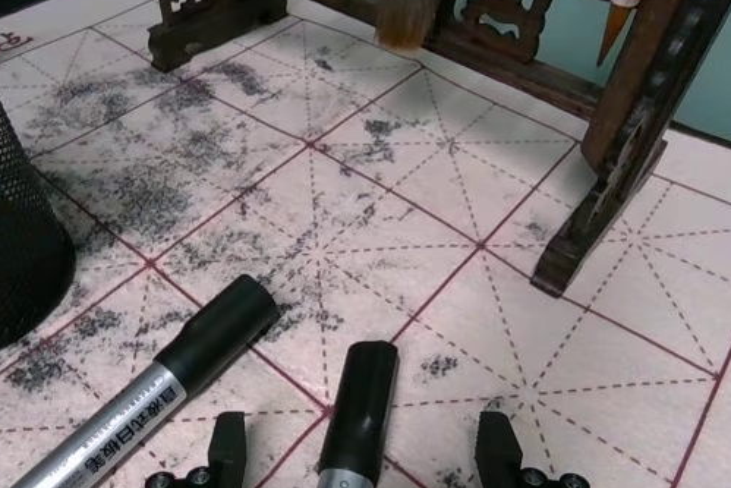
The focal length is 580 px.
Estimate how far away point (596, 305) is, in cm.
22.9
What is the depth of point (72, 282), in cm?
23.6
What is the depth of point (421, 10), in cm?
23.2
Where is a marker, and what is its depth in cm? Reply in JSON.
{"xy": [216, 336], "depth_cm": 20.1}
